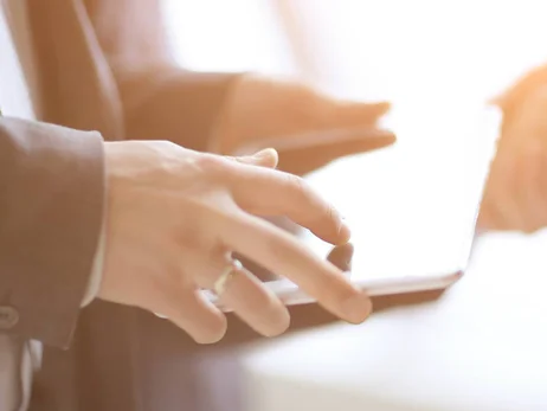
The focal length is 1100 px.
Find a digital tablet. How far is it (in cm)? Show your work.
Pixel: (406, 206)
Edges: (224, 308), (499, 123)
Size in the image = √((499 − 224)² + (308 − 123)²) = 331 px
Real size ≈ 22.0 cm
Depth = focal length × real size / size in the image = 1100 × 22.0 / 331 = 73.1 cm
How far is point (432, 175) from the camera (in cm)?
75.7
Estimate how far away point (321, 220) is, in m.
0.594
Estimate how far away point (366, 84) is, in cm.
106.7
